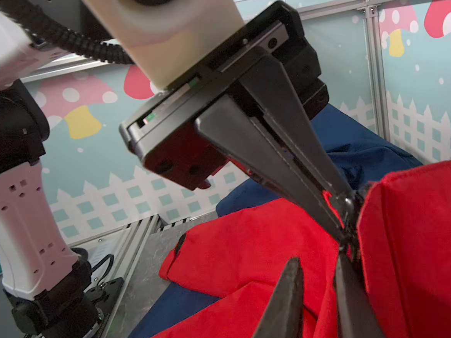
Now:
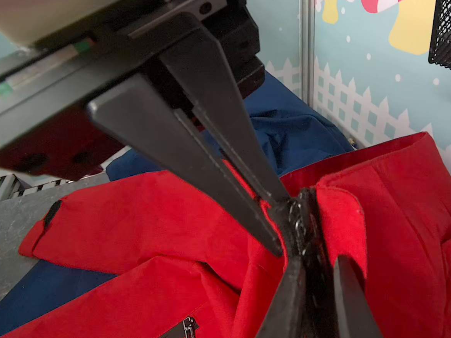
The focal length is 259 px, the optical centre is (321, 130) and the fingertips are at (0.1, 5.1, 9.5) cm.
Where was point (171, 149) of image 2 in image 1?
[250, 149]
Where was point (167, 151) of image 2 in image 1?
[247, 151]
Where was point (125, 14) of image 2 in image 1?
[218, 57]
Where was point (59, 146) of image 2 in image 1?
[179, 155]
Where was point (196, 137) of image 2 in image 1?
[267, 137]
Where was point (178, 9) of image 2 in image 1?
[252, 46]
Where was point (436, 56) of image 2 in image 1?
out of view
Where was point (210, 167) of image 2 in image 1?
[278, 161]
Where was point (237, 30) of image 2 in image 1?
[298, 56]
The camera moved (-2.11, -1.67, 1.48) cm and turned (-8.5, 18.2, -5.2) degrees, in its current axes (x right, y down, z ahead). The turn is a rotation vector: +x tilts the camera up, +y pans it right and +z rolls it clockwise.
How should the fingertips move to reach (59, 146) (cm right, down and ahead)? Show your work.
In image 1: (179, 155)
Lens distortion: small
Without the rotation = (179, 155) rotated by (8.5, -18.2, 5.2) degrees = (43, 97)
Disparity in y = 97 - 146 = -49 px
Pixels from centre = 97 - 130 = -33 px
Depth = (focal length * move down - pixels from centre * move ahead) / disparity = (259 * (-1.67) - (-33) * 1.48) / (-49) = (-432.53 - (-48.84)) / (-49) = -383.69 / (-49) = 7.8 cm
Right of the camera = (x - centre x) * depth / focal length = (59 - 321) * 7.8 / 259 = -7.9 cm
Down from the camera = (y - centre y) * depth / focal length = (146 - 130) * 7.8 / 259 = 0.5 cm
Offset = (right, down, depth) - fingertips = (-7.9, 0.5, 7.8) - (0.1, 5.1, 9.5) = (-8.0, -4.6, -1.7) cm
Between the fingers? no
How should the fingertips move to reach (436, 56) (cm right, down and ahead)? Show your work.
In image 1: out of view, so can't triangulate
Estimated depth: about 26.6 cm
Right of the camera: about 11.9 cm
Down from the camera: about -7.1 cm
Offset = (right, down, depth) - fingertips = (11.9, -7.1, 26.6) - (0.1, 5.1, 9.5) = (11.8, -12.2, 17.1) cm
Between the fingers? no
